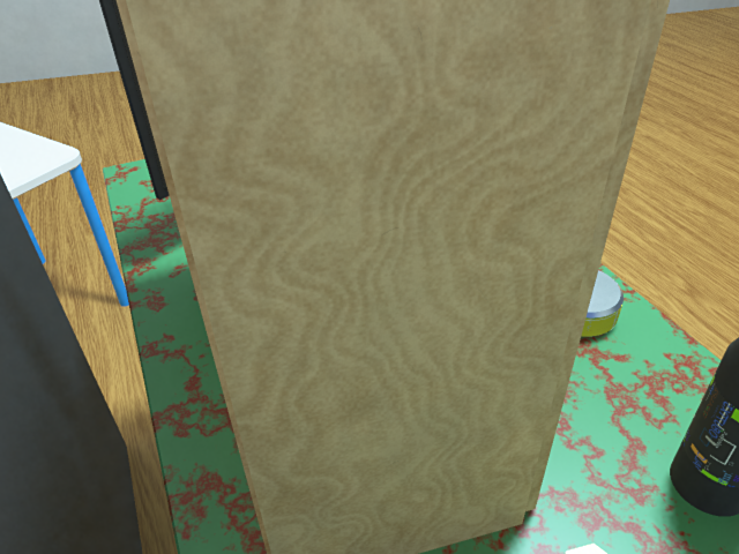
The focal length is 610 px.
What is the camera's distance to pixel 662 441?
52.9 centimetres

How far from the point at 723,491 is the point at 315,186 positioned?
40.8 centimetres

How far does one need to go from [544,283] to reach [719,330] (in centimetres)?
147.6

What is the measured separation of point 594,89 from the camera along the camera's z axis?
9.87 inches

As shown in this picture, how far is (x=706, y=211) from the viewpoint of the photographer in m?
1.97

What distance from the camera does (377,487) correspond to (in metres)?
0.39

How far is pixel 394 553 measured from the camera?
1.470 ft

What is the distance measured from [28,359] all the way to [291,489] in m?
0.54

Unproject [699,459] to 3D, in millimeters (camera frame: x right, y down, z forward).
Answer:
(249, 138, 458)

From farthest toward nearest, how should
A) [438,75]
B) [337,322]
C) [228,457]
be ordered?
[228,457] > [337,322] > [438,75]

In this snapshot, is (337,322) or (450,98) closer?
(450,98)

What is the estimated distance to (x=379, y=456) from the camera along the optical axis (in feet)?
1.21

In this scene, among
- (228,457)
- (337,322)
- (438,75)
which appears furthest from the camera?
(228,457)

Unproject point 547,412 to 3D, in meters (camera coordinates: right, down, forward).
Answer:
(0.114, 0.087, 0.388)

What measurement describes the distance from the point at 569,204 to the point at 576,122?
1.66 inches

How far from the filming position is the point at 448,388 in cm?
34.6

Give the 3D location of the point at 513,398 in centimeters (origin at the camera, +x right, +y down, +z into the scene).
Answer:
(8.7, 7.4, 36.9)

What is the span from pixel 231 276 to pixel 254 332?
3.5 cm

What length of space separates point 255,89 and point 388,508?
11.76 inches

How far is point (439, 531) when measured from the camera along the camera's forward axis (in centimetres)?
44.6

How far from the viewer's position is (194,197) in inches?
9.18

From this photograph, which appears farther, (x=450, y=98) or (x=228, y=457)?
(x=228, y=457)
